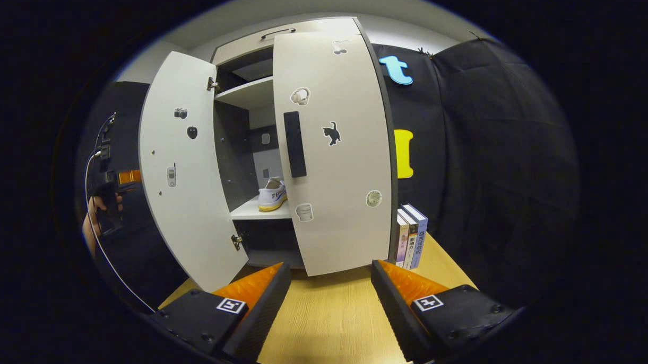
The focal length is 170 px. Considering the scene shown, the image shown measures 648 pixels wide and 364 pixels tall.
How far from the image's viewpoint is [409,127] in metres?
0.82

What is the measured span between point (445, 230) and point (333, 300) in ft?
2.90

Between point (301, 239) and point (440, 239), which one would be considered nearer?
point (301, 239)

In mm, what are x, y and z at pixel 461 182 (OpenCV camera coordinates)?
(804, -7, 748)

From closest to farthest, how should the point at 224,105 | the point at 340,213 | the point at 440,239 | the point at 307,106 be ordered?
the point at 307,106
the point at 340,213
the point at 224,105
the point at 440,239

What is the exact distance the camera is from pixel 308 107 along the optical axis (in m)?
0.35

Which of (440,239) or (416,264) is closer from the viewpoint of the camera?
(416,264)

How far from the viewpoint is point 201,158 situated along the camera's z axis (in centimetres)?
36.9

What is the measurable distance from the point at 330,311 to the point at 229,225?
437 mm

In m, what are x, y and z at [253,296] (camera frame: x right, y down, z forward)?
(-0.046, 0.082, 0.078)

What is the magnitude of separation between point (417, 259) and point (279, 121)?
65.2cm

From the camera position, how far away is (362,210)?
0.41 m

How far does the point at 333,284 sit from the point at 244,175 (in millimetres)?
573

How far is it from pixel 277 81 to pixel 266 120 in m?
0.37

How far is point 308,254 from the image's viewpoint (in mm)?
431

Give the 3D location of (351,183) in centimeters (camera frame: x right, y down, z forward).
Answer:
(6.3, 0.3, 39.4)

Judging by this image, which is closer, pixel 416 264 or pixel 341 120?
pixel 341 120

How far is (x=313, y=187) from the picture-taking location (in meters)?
0.39

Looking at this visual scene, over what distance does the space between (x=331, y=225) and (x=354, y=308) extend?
12.42 inches

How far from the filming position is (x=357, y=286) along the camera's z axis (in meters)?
0.46

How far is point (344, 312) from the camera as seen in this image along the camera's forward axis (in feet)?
1.16

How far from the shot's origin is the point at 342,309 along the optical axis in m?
0.37

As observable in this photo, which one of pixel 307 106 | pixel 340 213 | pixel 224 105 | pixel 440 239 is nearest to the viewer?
pixel 307 106
